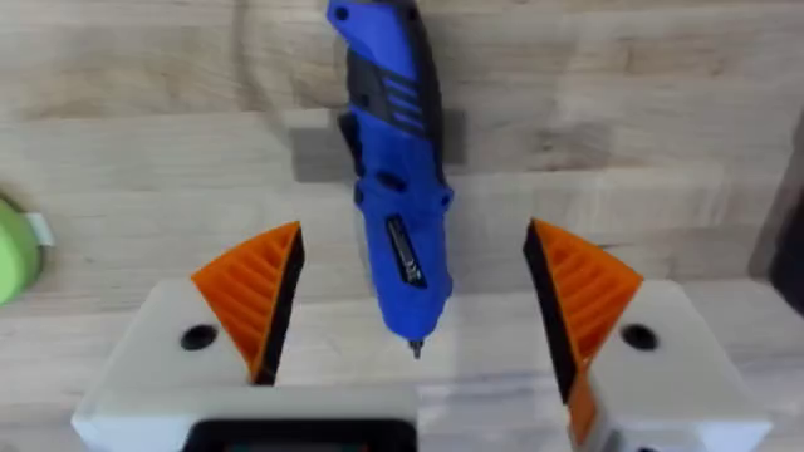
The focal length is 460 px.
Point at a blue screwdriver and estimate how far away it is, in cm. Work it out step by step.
Location: (392, 123)
Opposite edges: (356, 181), (442, 170)
Apparent size = sqrt((442 - 356)^2 + (181 - 170)^2) = 87 px
Physical size: about 4.8 cm
Depth = focal length * physical size / apparent size = 460 * 4.8 / 87 = 25.4 cm
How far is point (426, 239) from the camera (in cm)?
26.2
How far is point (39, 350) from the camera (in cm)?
33.1
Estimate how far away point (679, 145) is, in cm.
28.8
